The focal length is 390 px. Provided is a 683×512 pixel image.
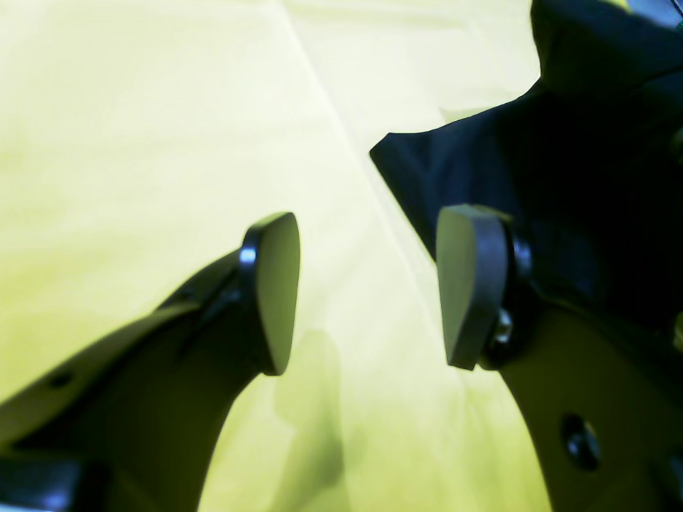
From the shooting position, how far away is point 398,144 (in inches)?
10.19

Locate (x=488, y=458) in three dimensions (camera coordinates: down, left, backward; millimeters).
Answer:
(103, -75, -189)

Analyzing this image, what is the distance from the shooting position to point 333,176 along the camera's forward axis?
23.2cm

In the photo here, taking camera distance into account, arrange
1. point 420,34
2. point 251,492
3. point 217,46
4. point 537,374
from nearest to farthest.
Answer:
point 537,374
point 251,492
point 217,46
point 420,34

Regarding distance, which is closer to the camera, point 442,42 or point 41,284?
point 41,284

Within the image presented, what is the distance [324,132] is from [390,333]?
5.09 inches

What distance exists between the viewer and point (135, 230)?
18.2 cm

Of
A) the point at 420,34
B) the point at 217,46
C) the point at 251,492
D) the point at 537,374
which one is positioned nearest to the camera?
the point at 537,374

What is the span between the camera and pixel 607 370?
2.26 inches

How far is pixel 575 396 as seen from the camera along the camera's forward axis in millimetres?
65

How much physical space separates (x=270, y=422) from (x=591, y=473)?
5.26 inches

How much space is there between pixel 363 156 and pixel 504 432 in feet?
0.589

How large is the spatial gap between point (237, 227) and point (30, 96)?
0.352ft

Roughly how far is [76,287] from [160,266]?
0.102 ft

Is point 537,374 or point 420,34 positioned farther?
point 420,34

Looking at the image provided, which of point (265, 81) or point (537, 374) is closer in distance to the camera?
point (537, 374)

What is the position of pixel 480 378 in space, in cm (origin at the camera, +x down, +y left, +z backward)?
(6.7, -7.6, -20.3)

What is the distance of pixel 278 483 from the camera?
159mm

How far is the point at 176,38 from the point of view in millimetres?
230

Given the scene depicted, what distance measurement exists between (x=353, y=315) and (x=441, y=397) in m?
0.062

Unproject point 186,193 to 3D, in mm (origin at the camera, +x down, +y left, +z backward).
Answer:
(-31, 75, -196)

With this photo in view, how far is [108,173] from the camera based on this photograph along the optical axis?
0.187 metres

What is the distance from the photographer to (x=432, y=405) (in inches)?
7.55
